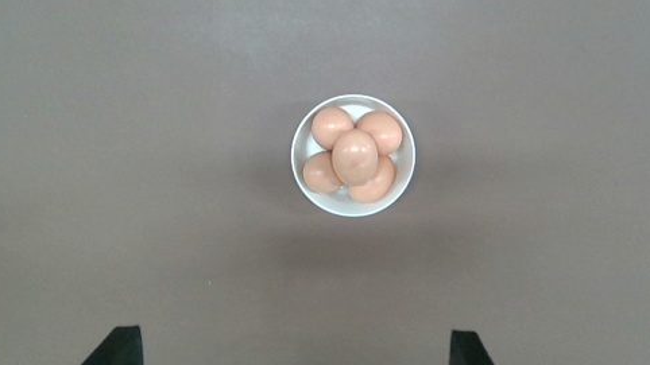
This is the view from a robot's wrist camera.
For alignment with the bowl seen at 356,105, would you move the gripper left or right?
Right.
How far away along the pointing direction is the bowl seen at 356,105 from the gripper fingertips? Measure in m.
0.373 m.
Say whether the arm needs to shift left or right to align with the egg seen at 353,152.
Right.
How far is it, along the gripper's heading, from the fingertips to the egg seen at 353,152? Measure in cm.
32.1 cm.
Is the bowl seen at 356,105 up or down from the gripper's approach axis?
Up.
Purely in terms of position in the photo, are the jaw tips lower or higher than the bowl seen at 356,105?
Lower.
